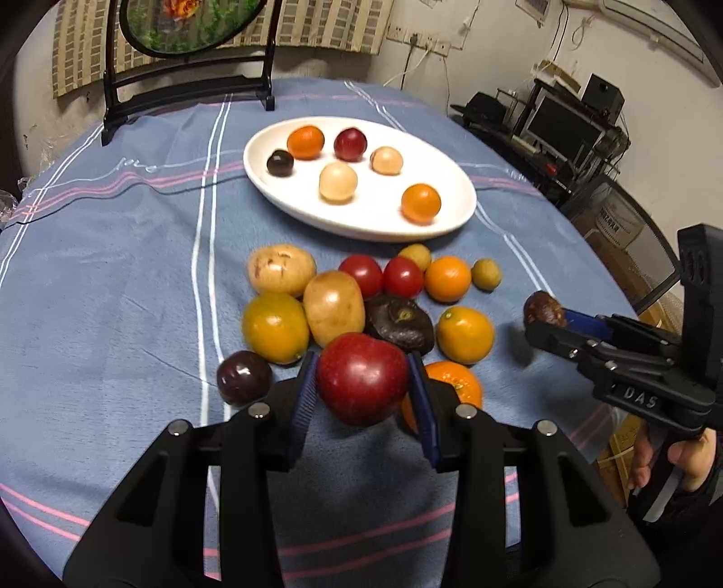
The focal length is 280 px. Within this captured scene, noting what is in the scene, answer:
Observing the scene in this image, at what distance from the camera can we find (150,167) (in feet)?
0.824

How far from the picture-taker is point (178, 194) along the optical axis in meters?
0.232

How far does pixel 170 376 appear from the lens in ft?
0.423

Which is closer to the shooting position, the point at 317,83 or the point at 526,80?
the point at 317,83

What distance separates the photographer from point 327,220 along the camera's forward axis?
0.194 m

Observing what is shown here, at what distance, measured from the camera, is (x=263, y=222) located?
227 millimetres

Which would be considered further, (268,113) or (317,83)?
(317,83)

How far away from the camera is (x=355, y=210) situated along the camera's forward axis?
25.5cm

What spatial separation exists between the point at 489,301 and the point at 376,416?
167 mm

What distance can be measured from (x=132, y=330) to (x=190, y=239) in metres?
0.083

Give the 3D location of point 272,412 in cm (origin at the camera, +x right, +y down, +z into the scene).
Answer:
(-2.7, 3.8, 7.6)

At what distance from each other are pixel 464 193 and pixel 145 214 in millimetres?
330

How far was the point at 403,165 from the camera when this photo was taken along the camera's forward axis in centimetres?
31.3

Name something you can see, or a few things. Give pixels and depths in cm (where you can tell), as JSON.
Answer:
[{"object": "red apple", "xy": [361, 378], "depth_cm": 9.8}, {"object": "white oval plate", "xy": [289, 198]}, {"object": "dark plum", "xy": [243, 378], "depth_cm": 12.5}, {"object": "mangosteen", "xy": [543, 309], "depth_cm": 15.5}]

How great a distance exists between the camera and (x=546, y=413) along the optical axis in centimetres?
15.9

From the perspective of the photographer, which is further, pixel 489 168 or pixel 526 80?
pixel 526 80

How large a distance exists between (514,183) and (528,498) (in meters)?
0.474

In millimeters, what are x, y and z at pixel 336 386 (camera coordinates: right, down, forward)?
(-9, 37, 99)
